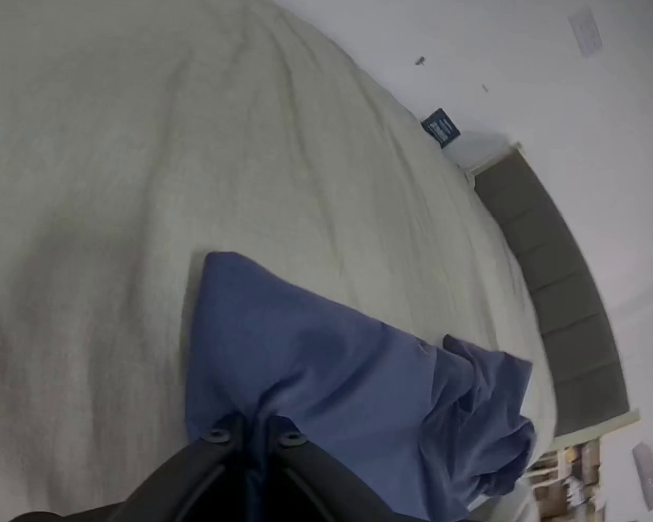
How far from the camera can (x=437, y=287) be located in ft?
1.122

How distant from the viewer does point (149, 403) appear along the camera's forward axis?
0.281ft

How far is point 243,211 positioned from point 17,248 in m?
0.115

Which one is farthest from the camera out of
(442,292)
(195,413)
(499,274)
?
(499,274)

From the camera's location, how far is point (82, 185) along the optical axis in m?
0.097

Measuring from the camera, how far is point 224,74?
0.215m

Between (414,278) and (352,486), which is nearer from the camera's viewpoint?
(352,486)

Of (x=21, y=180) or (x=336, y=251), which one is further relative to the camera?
(x=336, y=251)

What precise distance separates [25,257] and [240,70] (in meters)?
0.244

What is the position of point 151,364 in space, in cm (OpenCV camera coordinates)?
(-6.3, 3.8, 9.3)

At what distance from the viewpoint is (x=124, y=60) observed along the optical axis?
0.141m

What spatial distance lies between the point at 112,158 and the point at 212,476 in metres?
0.140

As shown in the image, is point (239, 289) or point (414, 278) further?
point (414, 278)

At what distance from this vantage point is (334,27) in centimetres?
84.0

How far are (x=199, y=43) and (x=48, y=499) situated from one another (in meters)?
0.327

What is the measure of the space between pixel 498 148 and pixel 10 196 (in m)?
1.630

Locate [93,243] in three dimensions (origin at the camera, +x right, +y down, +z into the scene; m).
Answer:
(-0.090, -0.009, 0.093)

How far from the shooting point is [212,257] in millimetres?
125

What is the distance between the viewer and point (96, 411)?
0.230 ft

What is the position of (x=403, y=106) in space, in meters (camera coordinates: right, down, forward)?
(0.302, -0.565, 1.016)

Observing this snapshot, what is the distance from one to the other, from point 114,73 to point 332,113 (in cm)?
25.5

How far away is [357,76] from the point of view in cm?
65.9

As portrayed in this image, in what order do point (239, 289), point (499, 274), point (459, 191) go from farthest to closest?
point (459, 191) > point (499, 274) > point (239, 289)
